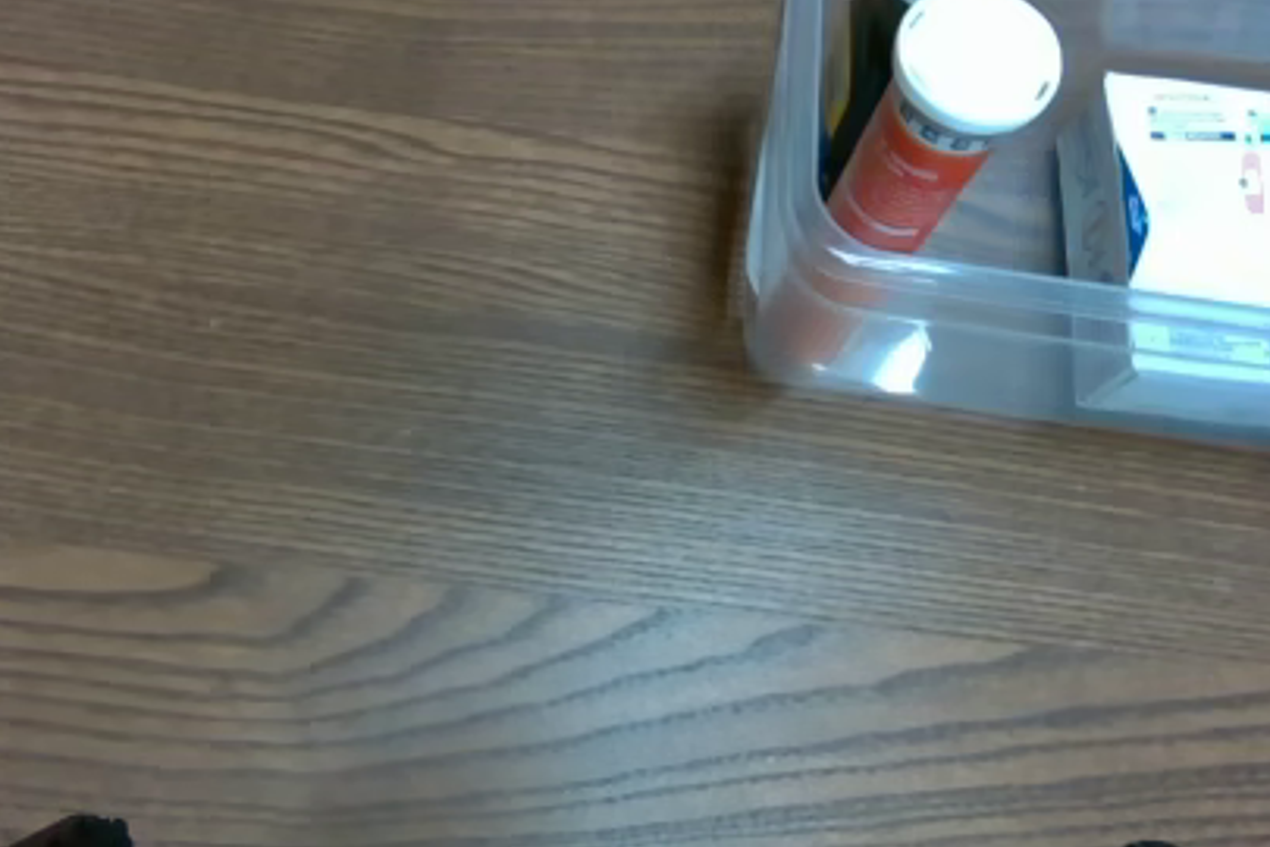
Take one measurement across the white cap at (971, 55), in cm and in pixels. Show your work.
Actual size ≈ 3.4 cm
Opposite edges: (908, 13), (1046, 105)
Size in pixels = √((1046 - 908)² + (105 - 13)²) = 166 px
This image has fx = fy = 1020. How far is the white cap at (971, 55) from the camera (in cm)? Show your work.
Distance from the camera = focal length × actual size / size in pixels = 1020 × 3.4 / 166 = 20.9 cm
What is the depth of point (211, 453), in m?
0.310
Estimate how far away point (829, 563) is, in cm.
32.3
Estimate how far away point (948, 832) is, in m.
0.306
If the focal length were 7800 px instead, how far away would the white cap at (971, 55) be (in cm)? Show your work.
Distance from the camera = focal length × actual size / size in pixels = 7800 × 3.4 / 166 = 159.8 cm
